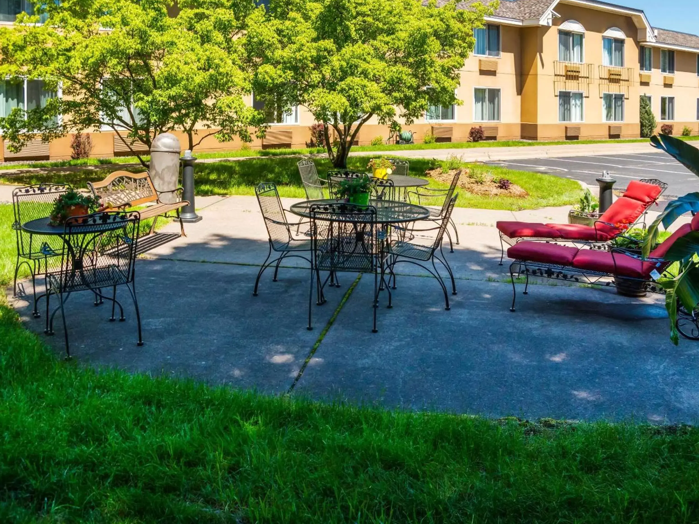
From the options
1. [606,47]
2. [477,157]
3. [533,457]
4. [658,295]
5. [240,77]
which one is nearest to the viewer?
[533,457]

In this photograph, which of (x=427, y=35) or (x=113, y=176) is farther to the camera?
(x=427, y=35)

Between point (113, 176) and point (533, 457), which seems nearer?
point (533, 457)

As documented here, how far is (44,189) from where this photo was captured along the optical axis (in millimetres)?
10245

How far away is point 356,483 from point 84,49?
1313 centimetres

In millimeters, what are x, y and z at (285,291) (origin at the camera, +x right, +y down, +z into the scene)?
(-710, 322, 8168)

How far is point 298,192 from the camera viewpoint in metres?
15.6

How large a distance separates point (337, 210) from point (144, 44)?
9377 mm

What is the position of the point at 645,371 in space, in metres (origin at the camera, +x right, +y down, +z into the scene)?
(2.35, 0.87, 5.84)

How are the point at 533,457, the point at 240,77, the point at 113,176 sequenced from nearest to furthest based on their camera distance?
the point at 533,457 < the point at 113,176 < the point at 240,77

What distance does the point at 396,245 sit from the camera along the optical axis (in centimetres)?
823

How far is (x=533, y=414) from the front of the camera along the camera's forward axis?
5040 mm

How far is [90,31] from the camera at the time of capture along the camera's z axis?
1555cm

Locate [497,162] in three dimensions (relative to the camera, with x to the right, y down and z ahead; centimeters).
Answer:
(534, -359, 2658)

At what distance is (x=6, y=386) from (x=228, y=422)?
1.69 meters

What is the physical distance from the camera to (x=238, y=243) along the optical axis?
1067 centimetres

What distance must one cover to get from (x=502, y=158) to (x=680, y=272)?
75.1ft

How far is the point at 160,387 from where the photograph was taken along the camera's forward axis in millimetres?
5113

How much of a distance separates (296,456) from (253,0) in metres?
15.0

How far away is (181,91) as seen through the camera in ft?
47.7

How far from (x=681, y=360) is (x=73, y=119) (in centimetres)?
1389

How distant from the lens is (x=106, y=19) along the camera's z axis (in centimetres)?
1474
